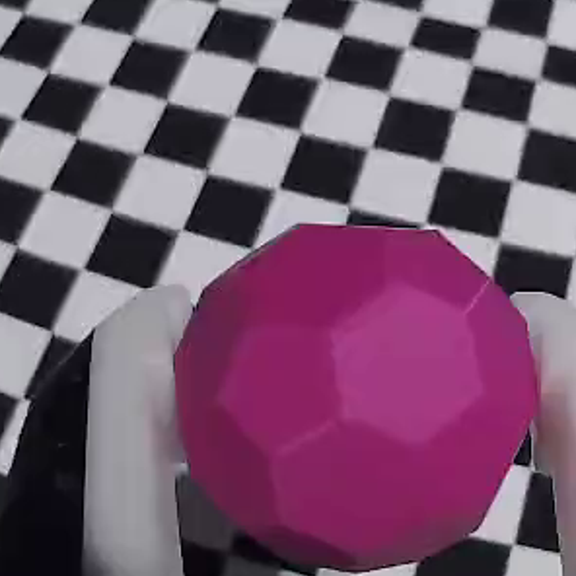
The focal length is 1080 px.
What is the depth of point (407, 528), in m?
0.092
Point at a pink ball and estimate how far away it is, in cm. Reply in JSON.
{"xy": [359, 384], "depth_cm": 9.0}
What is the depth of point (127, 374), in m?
0.104
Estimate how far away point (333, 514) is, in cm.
9.0
